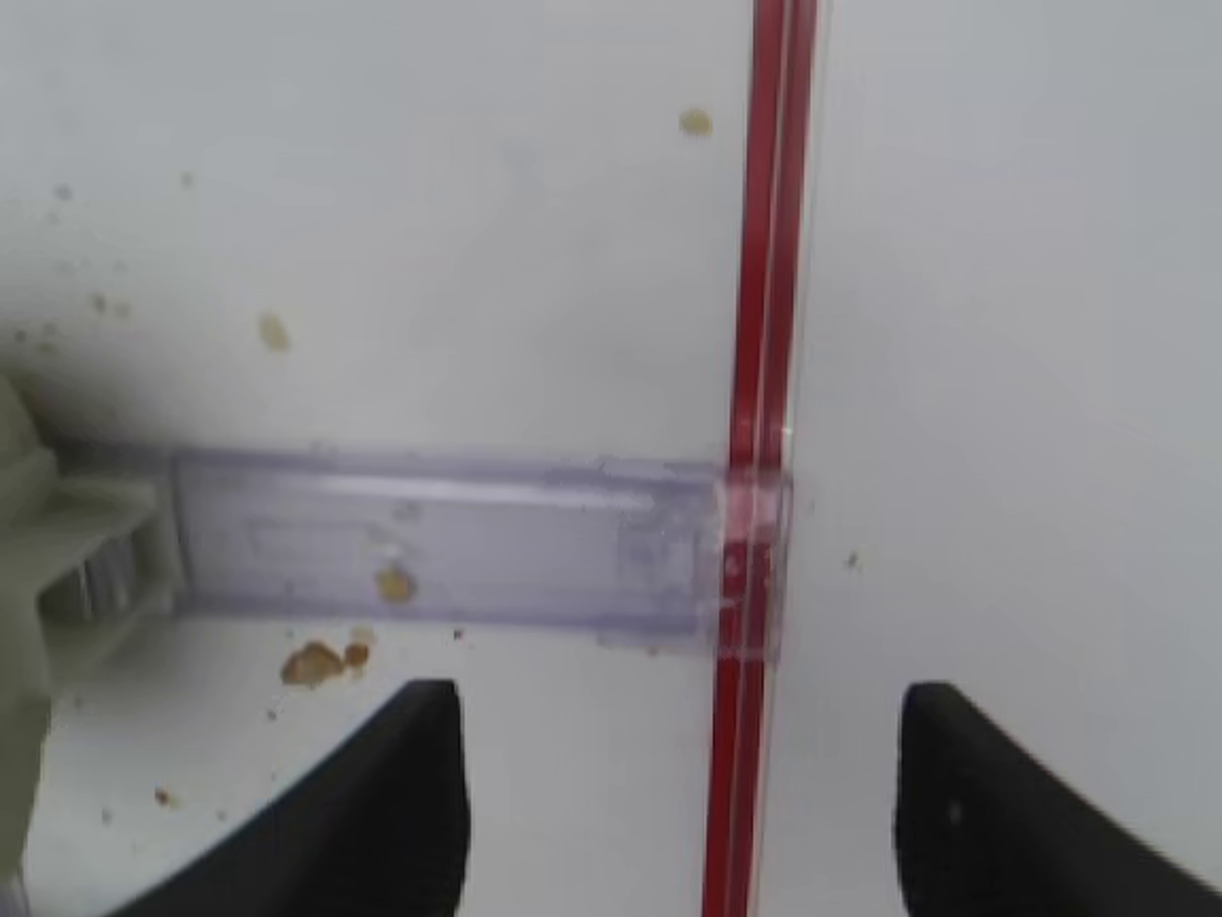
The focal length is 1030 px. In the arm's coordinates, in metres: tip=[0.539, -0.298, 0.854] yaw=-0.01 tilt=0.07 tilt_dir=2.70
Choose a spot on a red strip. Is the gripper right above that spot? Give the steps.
Red strip: at (754, 512)
Going straight down, the gripper lands at: (708, 495)
Error right in the image ≈ 0.009 m
Error up in the image ≈ -0.004 m
Image right, in the arm's axes = (cos(yaw), sin(yaw)) = (cos(-0.01), sin(-0.01)) = (1.000, -0.010)
Image up, in the arm's axes = (-sin(yaw), cos(yaw)) = (0.010, 1.000)
Move = error right × image right + error up × image up = 0.009 × (1.000, -0.010) + (-0.004) × (0.010, 1.000) = (0.009, -0.004) m
New position = tip + move = (0.539, -0.298) + (0.009, -0.004) = (0.548, -0.302) m
Length of the move = √(0.009² + (-0.004)²) = 0.010 m
Lined up (within 0.02 m)? 0.010 < 0.02, so yes
